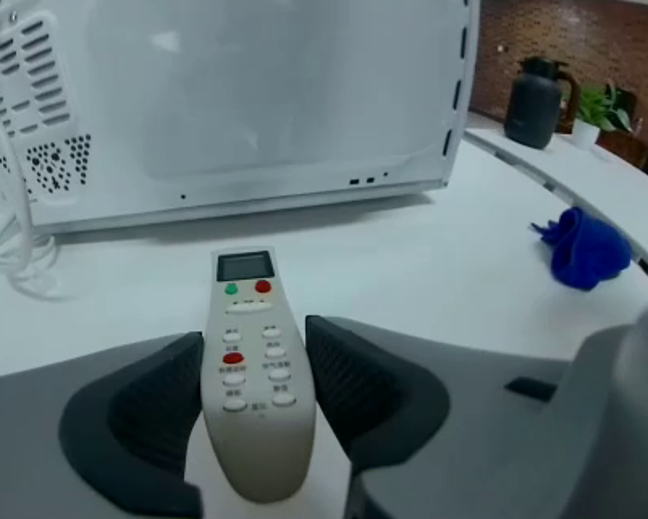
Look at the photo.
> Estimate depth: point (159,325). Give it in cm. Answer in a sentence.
Along the camera's viewing axis, point (159,325) is 14.2 cm out.
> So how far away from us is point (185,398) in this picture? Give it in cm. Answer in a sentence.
The depth of point (185,398) is 7.5 cm.
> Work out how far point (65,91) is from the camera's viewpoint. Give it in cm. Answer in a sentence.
The camera's distance to point (65,91) comes out to 7.6 cm.
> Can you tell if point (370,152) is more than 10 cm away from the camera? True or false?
true
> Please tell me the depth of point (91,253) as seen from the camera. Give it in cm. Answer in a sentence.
Point (91,253) is at a depth of 16.6 cm.
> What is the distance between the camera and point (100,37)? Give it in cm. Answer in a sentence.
Point (100,37) lies at roughly 6.3 cm from the camera.
